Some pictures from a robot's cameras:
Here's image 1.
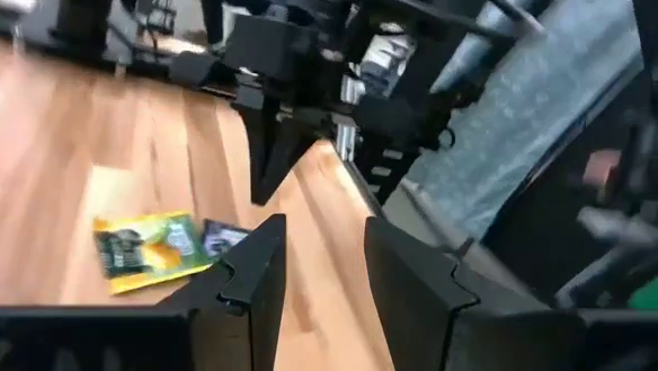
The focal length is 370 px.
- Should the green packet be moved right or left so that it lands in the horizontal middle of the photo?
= right
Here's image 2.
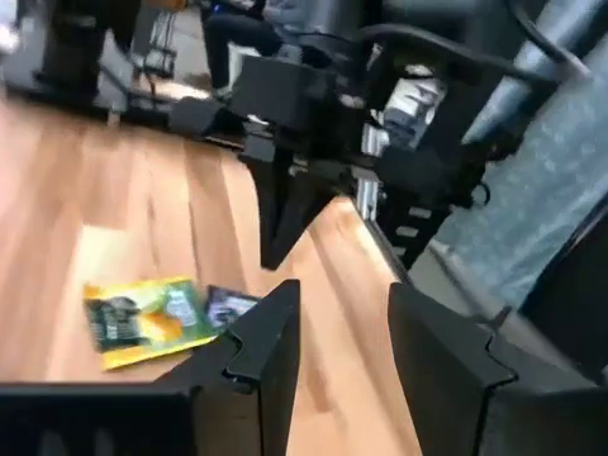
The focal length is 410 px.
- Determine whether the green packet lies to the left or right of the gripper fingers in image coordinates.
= left
